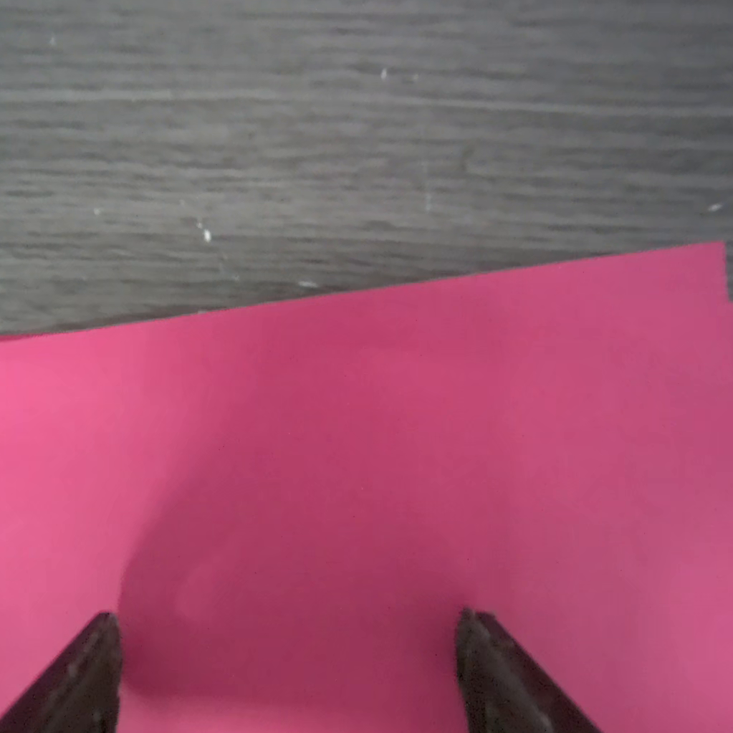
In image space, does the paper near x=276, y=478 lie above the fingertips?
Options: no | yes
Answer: yes
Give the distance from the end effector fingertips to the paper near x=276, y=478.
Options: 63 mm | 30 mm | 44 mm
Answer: 30 mm
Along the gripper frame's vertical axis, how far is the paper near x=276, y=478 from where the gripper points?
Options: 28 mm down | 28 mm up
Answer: 28 mm up
